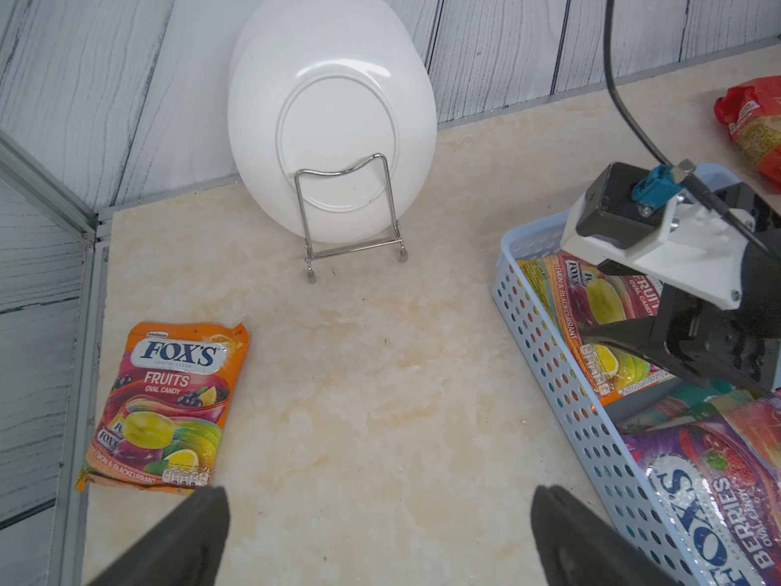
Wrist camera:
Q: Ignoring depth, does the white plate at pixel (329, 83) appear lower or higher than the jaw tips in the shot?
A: higher
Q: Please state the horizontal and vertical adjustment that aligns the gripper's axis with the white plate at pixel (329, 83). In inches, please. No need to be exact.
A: left 1 / up 5
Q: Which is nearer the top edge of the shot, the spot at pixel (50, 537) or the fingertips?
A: the fingertips
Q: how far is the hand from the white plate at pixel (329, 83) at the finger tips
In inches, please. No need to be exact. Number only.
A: 11
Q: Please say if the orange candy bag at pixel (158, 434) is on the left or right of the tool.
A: left
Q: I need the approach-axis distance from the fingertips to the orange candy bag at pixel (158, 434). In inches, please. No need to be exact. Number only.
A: 6
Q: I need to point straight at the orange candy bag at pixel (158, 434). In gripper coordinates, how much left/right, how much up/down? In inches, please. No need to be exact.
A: left 8 / down 6
